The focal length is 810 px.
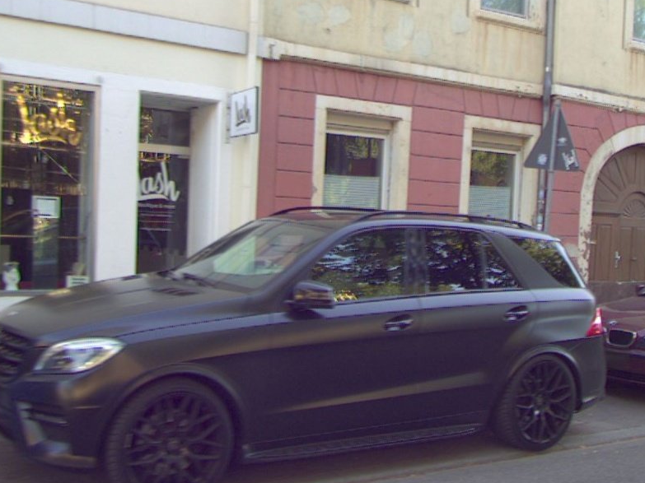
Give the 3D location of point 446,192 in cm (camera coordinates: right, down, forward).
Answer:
(178, -66, 1164)

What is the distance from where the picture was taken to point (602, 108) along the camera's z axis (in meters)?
12.9

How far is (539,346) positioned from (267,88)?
17.4 ft

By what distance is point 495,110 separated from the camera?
12.0 m

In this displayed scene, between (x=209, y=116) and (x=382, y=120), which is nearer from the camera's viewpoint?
(x=209, y=116)

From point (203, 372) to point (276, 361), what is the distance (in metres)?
0.46

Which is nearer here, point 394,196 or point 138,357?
point 138,357

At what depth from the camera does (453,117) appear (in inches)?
457

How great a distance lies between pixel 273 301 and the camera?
16.4 ft

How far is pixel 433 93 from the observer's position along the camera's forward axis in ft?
37.5

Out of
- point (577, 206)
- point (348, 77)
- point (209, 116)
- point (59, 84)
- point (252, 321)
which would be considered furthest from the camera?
point (577, 206)

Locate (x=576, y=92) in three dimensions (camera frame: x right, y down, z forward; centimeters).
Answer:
(392, -221, 1253)

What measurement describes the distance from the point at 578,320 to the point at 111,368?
3.75 m

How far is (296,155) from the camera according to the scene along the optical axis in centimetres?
1041

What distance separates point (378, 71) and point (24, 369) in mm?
7393

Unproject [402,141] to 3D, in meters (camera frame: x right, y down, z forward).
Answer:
(1.11, -1.33, 11.23)

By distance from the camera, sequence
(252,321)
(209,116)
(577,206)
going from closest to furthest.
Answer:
(252,321), (209,116), (577,206)

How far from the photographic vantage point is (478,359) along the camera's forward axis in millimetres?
5749

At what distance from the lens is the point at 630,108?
43.3 ft

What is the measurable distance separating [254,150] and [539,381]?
5167 mm

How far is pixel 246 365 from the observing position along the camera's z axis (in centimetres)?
485

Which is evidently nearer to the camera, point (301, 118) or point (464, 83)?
point (301, 118)

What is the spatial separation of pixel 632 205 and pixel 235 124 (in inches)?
297
